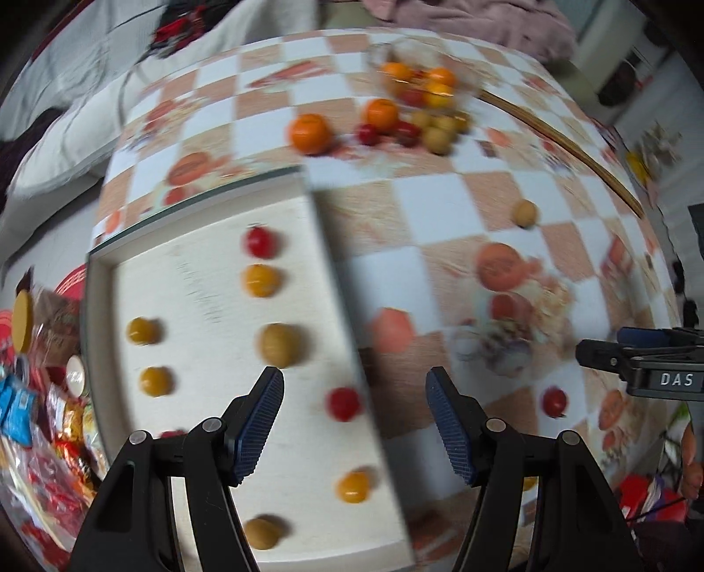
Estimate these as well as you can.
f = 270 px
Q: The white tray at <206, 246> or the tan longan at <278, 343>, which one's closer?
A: tan longan
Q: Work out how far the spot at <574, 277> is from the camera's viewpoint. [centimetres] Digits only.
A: 19.8
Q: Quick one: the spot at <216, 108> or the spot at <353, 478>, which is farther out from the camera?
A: spot at <216, 108>
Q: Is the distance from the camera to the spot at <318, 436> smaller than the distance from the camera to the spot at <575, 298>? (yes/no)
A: yes
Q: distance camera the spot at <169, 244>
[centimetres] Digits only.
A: 18.7
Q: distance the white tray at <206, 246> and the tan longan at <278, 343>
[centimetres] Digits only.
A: 10.5
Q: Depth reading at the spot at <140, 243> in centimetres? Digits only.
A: 17.4
